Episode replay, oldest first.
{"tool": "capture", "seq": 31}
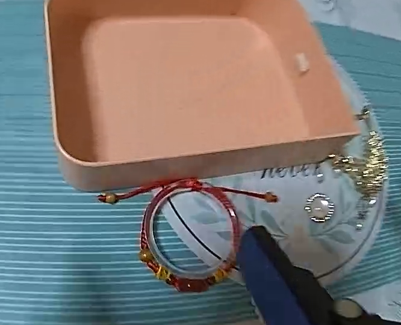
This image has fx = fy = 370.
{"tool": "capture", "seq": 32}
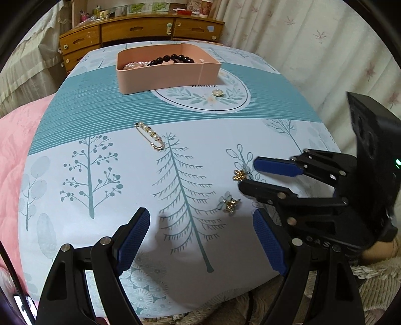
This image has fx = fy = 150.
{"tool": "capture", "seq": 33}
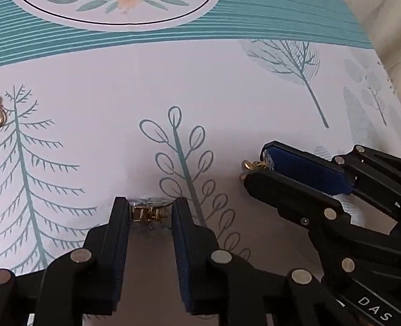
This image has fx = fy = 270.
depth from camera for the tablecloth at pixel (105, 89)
14.0 cm
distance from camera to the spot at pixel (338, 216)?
11.5 cm
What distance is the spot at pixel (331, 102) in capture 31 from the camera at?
23.5 cm
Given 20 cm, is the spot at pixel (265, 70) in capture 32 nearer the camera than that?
No
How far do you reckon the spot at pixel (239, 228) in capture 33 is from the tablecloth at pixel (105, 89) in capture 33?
11.1 cm
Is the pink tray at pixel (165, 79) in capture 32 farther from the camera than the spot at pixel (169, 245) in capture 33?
Yes
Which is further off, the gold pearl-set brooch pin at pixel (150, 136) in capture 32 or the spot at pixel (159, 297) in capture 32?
The gold pearl-set brooch pin at pixel (150, 136) in capture 32
